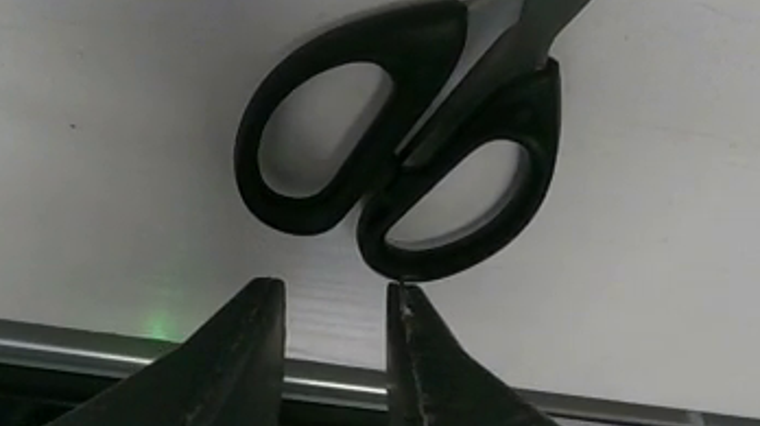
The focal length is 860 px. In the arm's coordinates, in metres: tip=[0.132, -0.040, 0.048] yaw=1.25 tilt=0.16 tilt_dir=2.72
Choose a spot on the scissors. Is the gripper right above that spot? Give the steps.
Scissors: pixel (426, 129)
Going straight down, the gripper lands at: (335, 161)
Gap right in the picture ~ 0.018 m
Gap up in the picture ~ 0.008 m
Picture right, in the arm's axes = (cos(yaw), sin(yaw)) = (cos(1.25), sin(1.25)) = (0.315, 0.949)
Picture up, in the arm's axes = (-sin(yaw), cos(yaw)) = (-0.949, 0.315)
Move = gap right * picture right + gap up * picture up = 0.018 * (0.315, 0.949) + 0.008 * (-0.949, 0.315) = (-0.002, 0.020) m
Goal = tip + move = (0.132, -0.040) + (-0.002, 0.020) = (0.130, -0.020) m
Distance to move = sqrt((-0.002)**2 + 0.020**2) = 0.02010 m
Lined up (within 0.02 m)? 0.02010 >= 0.02, so no
